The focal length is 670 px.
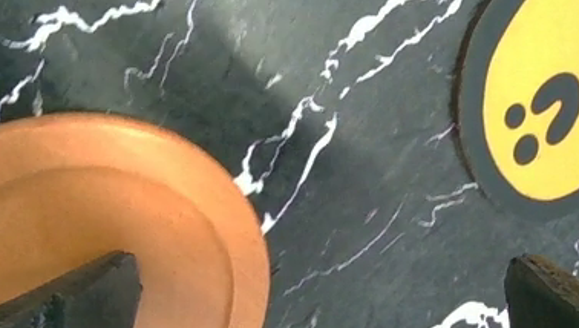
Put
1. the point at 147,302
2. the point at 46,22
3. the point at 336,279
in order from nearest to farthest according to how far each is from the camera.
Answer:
the point at 46,22
the point at 147,302
the point at 336,279

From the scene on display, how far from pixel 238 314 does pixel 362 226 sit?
42mm

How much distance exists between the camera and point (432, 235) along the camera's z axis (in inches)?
7.65

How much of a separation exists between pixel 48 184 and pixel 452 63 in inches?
4.16

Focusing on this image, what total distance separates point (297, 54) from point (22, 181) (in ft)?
0.222

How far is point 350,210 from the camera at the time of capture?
0.594 ft

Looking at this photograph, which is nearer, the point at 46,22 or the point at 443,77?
the point at 46,22

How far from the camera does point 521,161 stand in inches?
7.67

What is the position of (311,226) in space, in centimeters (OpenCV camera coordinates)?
(0.6, 1.7, 17.8)

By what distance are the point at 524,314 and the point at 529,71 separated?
82 millimetres

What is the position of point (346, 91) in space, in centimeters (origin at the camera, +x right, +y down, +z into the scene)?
(1.5, -1.8, 17.0)

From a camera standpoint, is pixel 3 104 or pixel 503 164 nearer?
pixel 3 104

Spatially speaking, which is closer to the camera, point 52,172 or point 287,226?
point 52,172

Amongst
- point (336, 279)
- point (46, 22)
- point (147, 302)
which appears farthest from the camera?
point (336, 279)

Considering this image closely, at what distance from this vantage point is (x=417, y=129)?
0.594 ft

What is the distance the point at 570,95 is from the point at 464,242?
0.180ft

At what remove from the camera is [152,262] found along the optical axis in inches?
6.29

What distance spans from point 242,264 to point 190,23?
0.059 metres

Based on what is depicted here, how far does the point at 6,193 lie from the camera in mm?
143

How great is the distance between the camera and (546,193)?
0.665 ft

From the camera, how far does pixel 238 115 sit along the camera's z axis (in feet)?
0.530

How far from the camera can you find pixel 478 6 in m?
0.176

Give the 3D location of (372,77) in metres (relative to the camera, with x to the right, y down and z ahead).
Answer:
(0.022, -0.022, 0.171)
